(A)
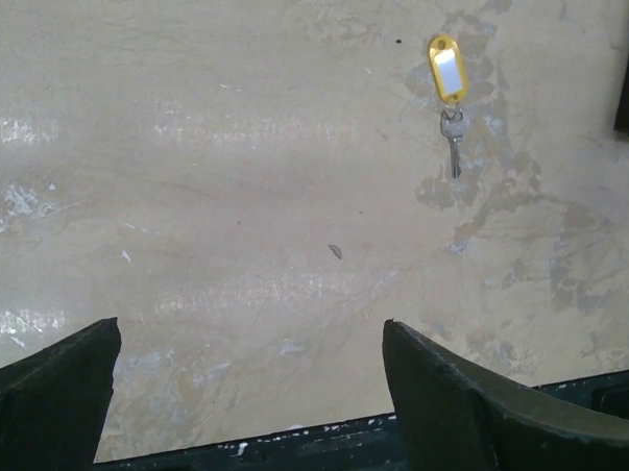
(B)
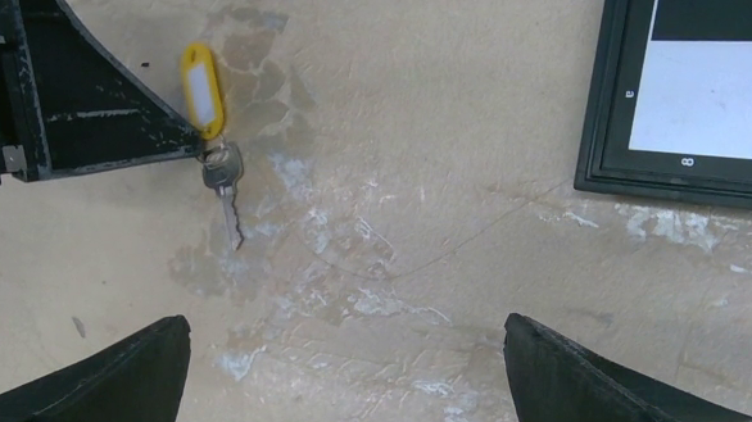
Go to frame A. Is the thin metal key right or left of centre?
Right.
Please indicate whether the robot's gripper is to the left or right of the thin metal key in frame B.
Right.
